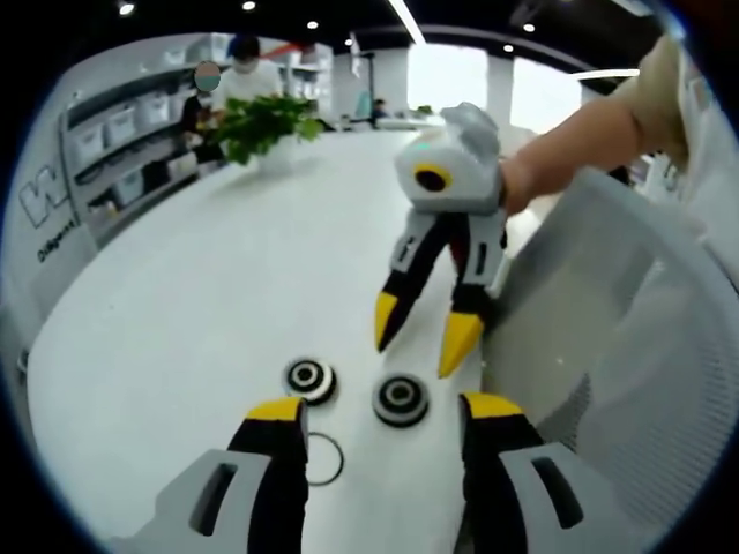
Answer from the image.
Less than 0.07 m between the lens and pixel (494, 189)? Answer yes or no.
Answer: no
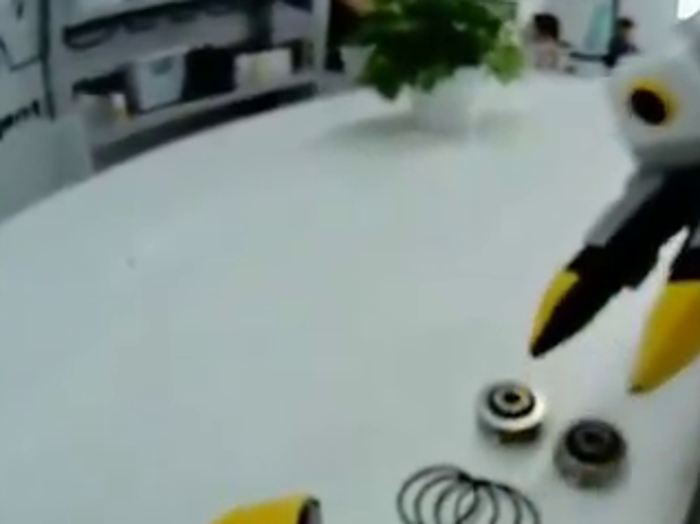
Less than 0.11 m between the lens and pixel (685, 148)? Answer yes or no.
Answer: no
